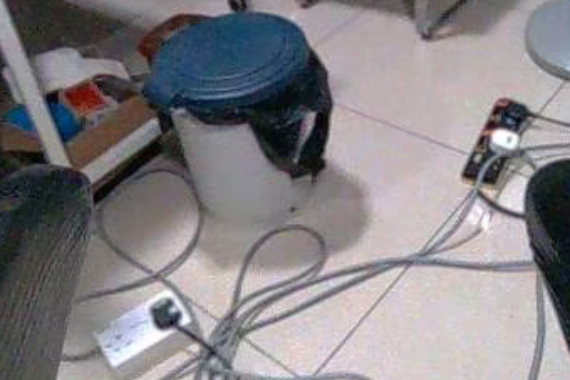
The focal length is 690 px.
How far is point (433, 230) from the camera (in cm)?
110.2
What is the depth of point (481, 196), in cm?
114.1
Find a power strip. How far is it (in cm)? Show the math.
Location: (134, 344)
Opposite edges: (131, 311), (162, 361)
Span in the image = √((162 − 131)² + (361 − 311)²) = 59 px
Actual span ≈ 8.5 cm
Depth = focal length × actual span ÷ span in the image = 690 × 8.5 ÷ 59 = 99.4 cm
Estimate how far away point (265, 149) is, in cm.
103.0
